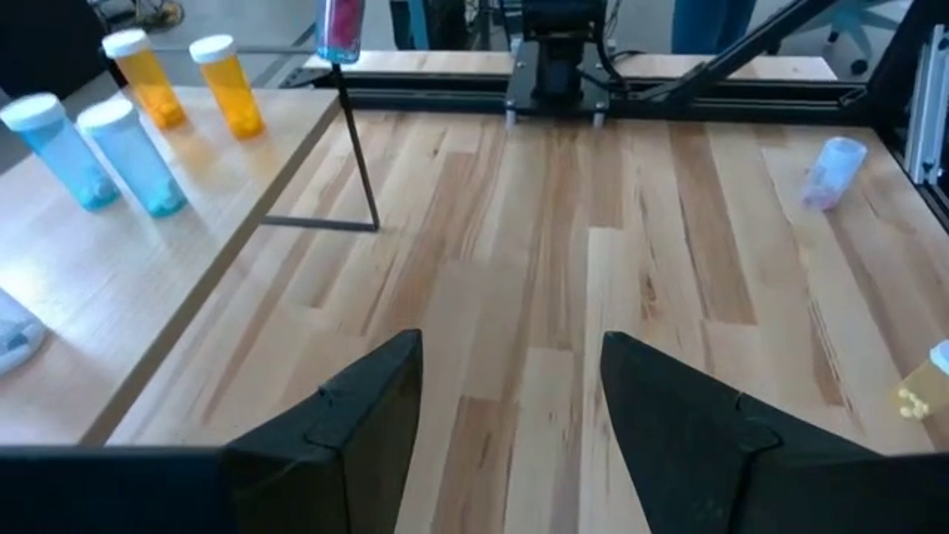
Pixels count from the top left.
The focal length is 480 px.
distance from camera to the yellowish bottle located at (212, 51) in cm?
29.7

distance from camera to the cap located at (123, 43) in cm?
31.3

Camera frame question: should the TCP go up or down to point at the yellowish bottle located at (212, 51)?
up

Tell me whether the cap located at (123, 43) is left or right of the end effector.
left

Does the end effector need a leftward or rightward shift to align with the yellowish bottle located at (212, 51)?
left

